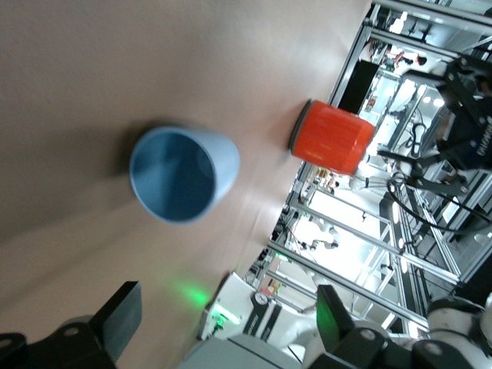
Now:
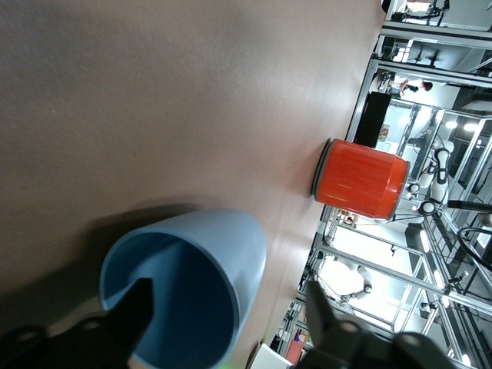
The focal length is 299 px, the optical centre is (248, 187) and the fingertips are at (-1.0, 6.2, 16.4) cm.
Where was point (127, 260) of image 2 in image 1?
[150, 150]
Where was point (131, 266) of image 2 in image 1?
[151, 154]
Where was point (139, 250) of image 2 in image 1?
[158, 145]
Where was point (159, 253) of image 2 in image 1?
[170, 150]
